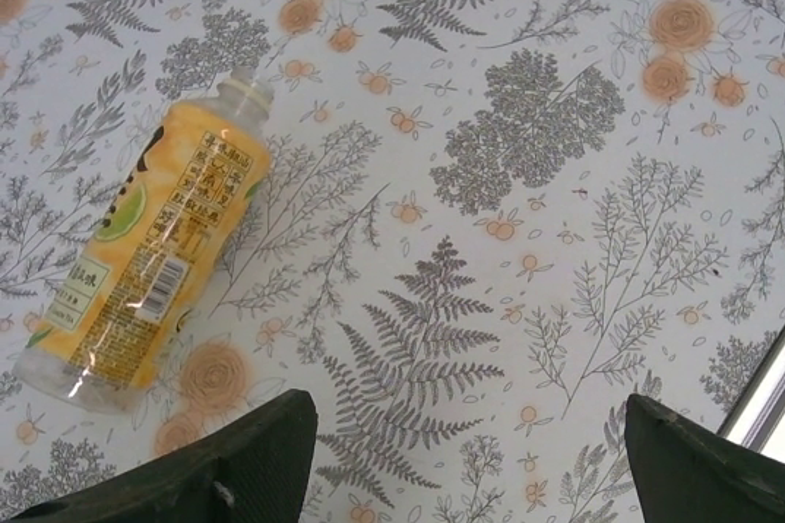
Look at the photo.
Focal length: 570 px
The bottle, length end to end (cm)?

20.6 cm

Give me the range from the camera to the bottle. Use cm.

29.7 cm

